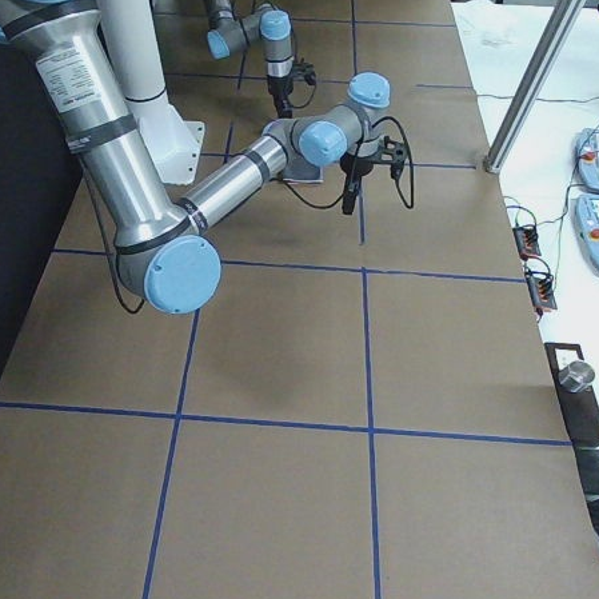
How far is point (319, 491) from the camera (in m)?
0.937
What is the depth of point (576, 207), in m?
1.478
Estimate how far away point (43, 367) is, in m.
1.085
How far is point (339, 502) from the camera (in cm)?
93.0
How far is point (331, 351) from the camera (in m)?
1.112
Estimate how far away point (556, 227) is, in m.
1.454
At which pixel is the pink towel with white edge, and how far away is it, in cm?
(299, 170), 143.0 cm
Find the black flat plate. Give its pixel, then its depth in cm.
(582, 412), 106.4 cm
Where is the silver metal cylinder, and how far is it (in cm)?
(576, 375), 109.0 cm
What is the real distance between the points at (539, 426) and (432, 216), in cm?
58.9
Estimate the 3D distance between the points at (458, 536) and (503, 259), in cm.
68.3
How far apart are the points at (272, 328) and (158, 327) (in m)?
0.266
